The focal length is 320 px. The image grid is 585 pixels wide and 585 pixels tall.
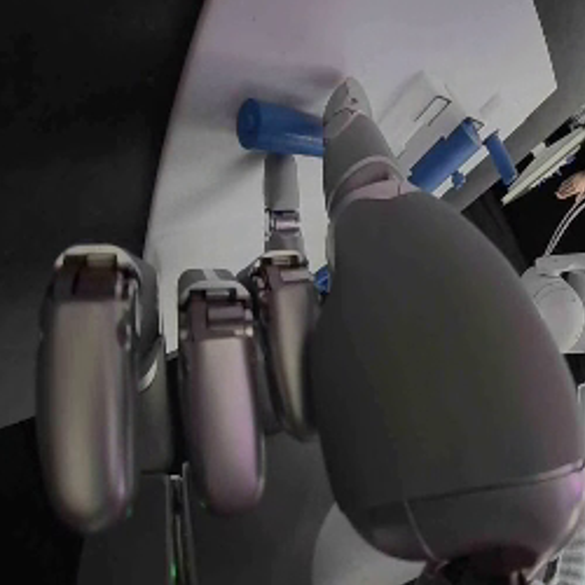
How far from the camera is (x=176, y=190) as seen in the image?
12.6 cm

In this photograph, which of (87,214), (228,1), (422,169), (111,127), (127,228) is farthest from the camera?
(422,169)

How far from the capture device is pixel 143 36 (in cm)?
7.0

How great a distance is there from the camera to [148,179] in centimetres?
11.8

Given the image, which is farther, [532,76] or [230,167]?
[532,76]

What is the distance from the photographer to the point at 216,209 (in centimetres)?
15.3

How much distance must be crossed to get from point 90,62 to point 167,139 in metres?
0.04

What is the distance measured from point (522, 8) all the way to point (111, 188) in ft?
0.72

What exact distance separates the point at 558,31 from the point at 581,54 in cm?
13.3

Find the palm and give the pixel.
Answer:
(408,382)

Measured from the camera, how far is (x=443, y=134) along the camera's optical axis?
0.16m

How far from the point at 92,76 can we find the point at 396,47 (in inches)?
4.53

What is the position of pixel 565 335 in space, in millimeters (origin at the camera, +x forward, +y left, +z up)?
(286, -324, -54)

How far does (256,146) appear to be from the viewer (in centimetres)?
10.8

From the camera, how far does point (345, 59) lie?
0.11 meters

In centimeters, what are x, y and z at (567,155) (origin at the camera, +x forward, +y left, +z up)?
(110.2, -136.7, 51.6)

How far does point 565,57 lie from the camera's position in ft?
0.65

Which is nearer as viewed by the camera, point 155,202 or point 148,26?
point 148,26
